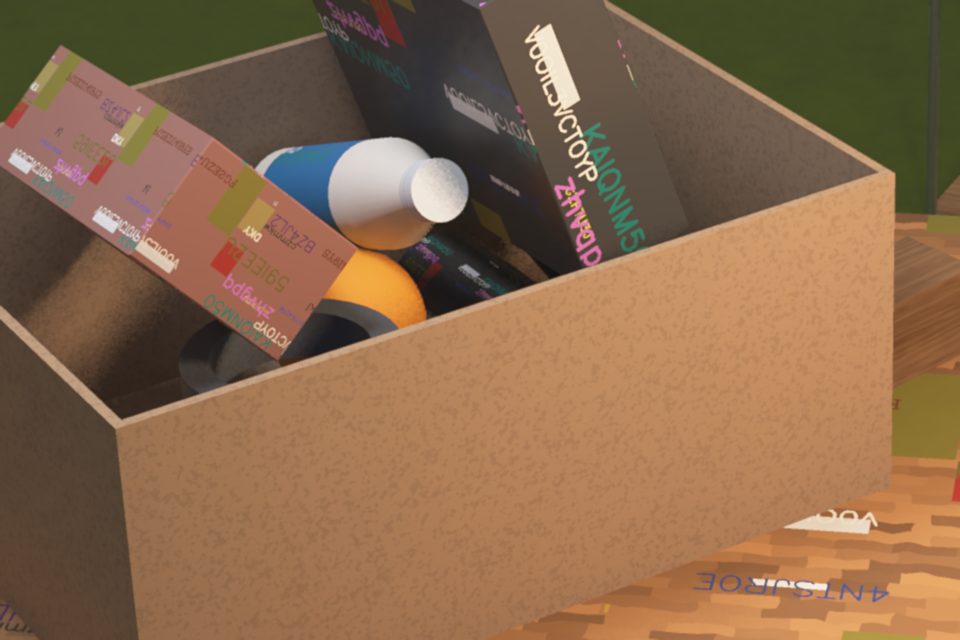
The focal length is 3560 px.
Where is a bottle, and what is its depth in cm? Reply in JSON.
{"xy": [371, 188], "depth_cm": 169.5}
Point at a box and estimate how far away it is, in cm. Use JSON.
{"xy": [172, 201], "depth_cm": 157.4}
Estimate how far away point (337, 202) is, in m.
1.712
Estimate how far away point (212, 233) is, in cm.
158.9
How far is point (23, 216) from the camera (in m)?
1.759
